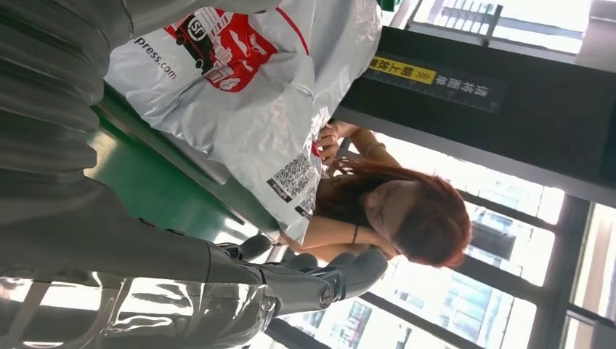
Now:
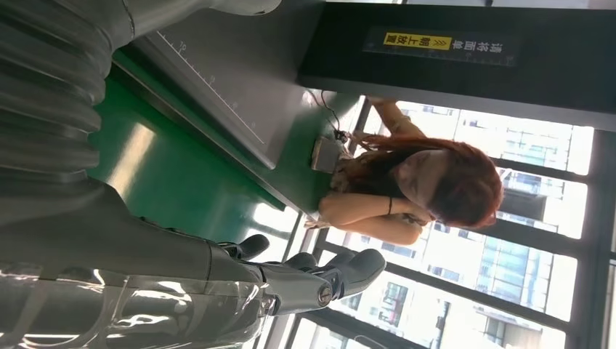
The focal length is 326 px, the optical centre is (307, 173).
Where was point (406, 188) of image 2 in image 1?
[373, 218]
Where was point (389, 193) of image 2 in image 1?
[356, 221]
